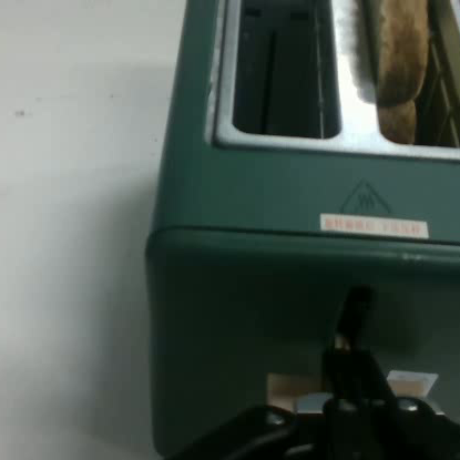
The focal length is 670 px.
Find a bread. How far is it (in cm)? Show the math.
Location: (397, 55)
Edges: (373, 53), (428, 51)
Size in the image = √((428 − 373)² + (53 − 51)²) = 55 px
Actual size ≈ 1.9 cm
Distance = focal length × actual size / size in the image = 670 × 1.9 / 55 = 23.1 cm
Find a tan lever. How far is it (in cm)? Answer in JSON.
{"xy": [414, 384], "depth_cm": 23.1}
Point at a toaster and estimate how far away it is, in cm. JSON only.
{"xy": [248, 287], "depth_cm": 19.3}
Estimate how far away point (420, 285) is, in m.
0.189
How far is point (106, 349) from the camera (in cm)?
35.0
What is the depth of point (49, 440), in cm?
31.8
